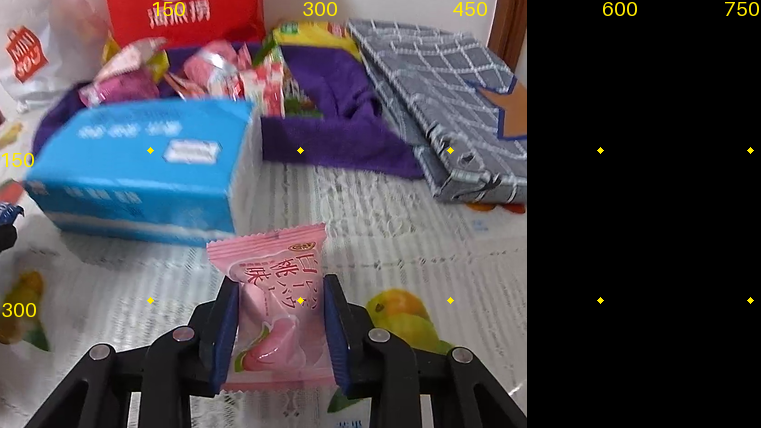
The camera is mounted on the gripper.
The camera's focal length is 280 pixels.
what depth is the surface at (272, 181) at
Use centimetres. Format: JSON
{"result_cm": 20.3}
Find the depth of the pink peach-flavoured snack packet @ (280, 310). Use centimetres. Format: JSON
{"result_cm": 10.0}
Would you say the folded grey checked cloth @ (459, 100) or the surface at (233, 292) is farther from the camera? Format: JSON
{"result": "folded grey checked cloth @ (459, 100)"}
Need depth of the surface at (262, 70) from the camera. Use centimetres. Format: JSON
{"result_cm": 21.7}
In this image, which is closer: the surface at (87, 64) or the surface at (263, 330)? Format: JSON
{"result": "surface at (263, 330)"}
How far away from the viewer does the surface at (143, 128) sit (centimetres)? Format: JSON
{"result_cm": 15.1}
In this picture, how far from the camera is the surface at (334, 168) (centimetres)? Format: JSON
{"result_cm": 21.0}
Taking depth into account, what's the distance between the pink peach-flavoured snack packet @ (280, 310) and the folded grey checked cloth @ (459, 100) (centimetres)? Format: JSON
{"result_cm": 31.2}
